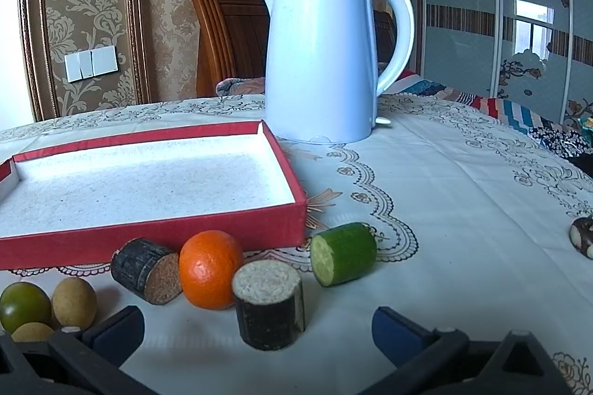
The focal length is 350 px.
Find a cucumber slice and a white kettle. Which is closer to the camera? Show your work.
Cucumber slice: pixel (342, 252), depth ≈ 19.2 cm
White kettle: pixel (324, 85), depth ≈ 39.8 cm
Comparison: 19.2 < 39.8
Answer: cucumber slice
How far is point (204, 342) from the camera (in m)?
0.171
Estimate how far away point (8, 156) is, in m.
0.472
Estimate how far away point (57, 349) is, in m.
0.071
